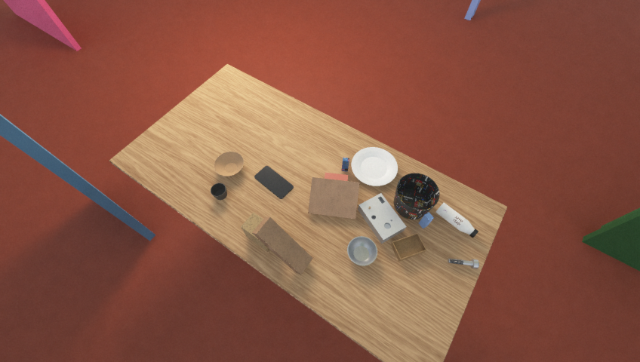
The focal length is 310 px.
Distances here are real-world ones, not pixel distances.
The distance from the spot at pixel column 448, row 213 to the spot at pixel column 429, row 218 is 9.5 centimetres.
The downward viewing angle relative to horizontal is 60°.
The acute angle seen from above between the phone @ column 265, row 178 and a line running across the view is 41°.
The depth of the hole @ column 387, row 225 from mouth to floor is 1.0 centimetres.
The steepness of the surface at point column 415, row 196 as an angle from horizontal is 0°.
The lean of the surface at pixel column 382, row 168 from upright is 90°.
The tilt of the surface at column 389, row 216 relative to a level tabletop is 1°.
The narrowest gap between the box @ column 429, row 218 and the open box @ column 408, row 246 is 3.8 centimetres.
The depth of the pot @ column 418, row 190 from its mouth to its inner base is 9.7 centimetres.
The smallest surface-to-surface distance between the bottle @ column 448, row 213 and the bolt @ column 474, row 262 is 7.2 centimetres.
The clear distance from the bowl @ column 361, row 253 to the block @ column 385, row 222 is 2.9 centimetres.
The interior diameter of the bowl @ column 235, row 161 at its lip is 10.9 centimetres.
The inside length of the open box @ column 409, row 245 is 8.9 centimetres.
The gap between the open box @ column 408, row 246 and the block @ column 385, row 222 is 1.7 centimetres.
